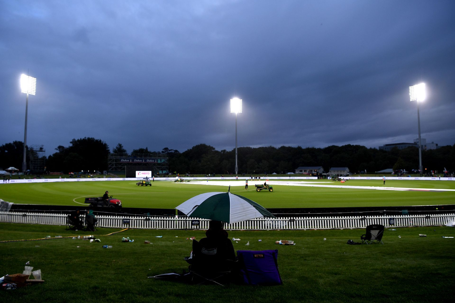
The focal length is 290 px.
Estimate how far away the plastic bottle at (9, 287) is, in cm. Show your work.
Edge pixels: (1, 286), (16, 287)
Real span ≈ 29.1 cm
Span in pixels = √((16 − 1)² + (287 − 286)²) = 15 px
Distance from the camera = focal length × real span ÷ span in pixels = 290 × 29.1 ÷ 15 = 562.6 cm
